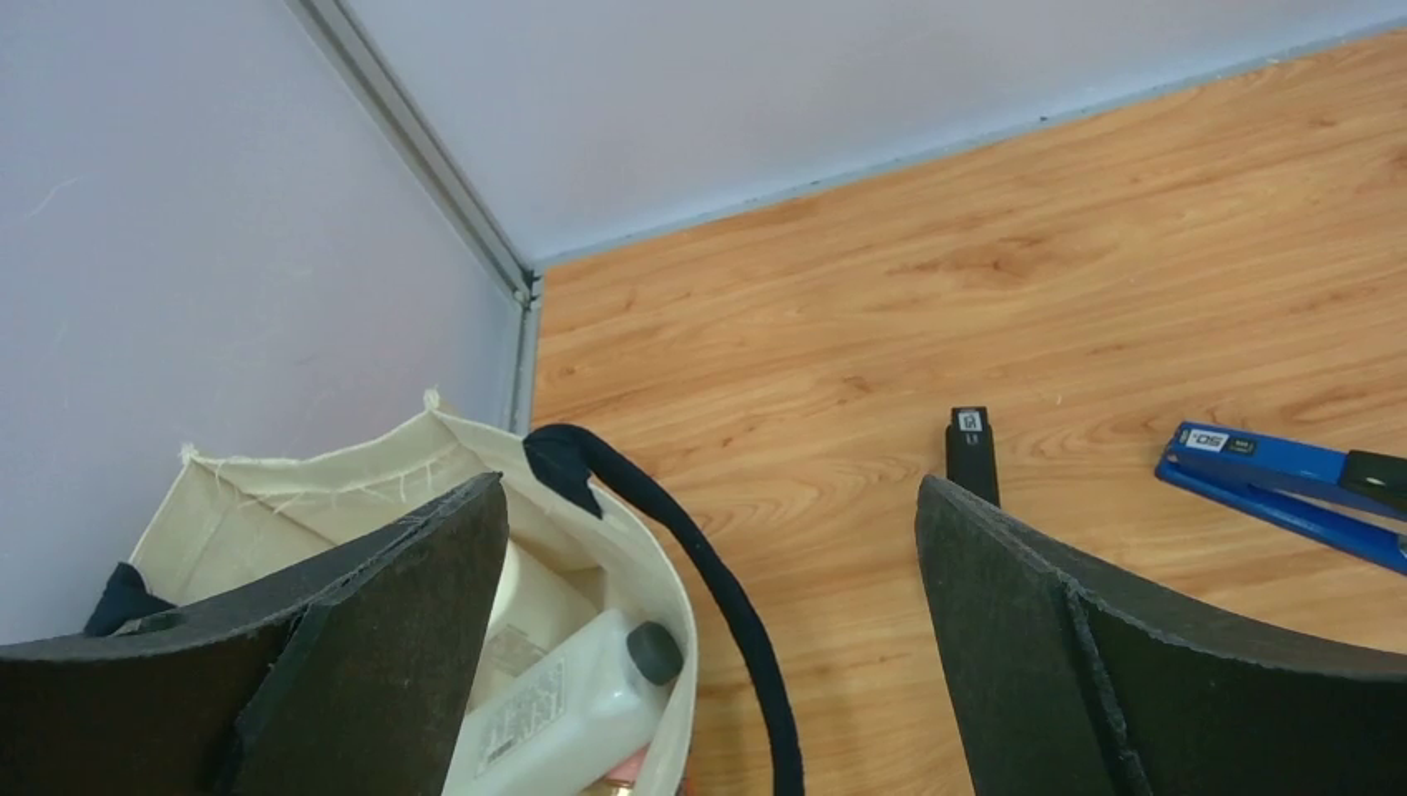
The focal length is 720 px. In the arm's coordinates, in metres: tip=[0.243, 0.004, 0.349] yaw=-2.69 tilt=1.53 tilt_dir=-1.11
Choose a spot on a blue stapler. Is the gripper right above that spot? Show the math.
Blue stapler: pixel (1253, 471)
Going straight down, the gripper lands at: (889, 773)
Offset right in the picture ≈ 0.233 m
Offset up in the picture ≈ 0.141 m
Picture right, in the arm's axes = (cos(yaw), sin(yaw)) = (cos(-2.69), sin(-2.69)) = (-0.900, -0.436)
Picture up, in the arm's axes = (-sin(yaw), cos(yaw)) = (0.436, -0.900)
Move = offset right × picture right + offset up × picture up = 0.233 × (-0.900, -0.436) + 0.141 × (0.436, -0.900) = (-0.148, -0.228) m
Target = tip + move = (0.243, 0.004) + (-0.148, -0.228) = (0.095, -0.224) m
Length of the move = √((-0.148)² + (-0.228)²) = 0.272 m
Lined up (within 0.02 m)? 0.272 ≥ 0.02, so no
